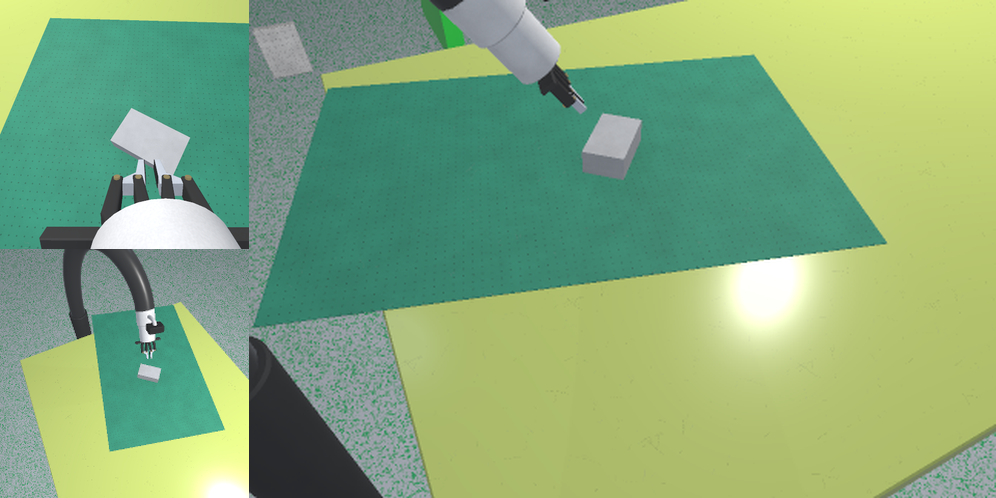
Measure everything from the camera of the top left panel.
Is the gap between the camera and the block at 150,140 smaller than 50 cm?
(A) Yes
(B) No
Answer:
A
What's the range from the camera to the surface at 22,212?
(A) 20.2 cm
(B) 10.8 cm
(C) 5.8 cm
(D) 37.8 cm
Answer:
A
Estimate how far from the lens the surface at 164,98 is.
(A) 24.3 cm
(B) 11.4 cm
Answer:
A
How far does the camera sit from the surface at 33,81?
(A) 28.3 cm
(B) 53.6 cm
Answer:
A
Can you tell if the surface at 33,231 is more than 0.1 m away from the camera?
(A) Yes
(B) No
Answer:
A
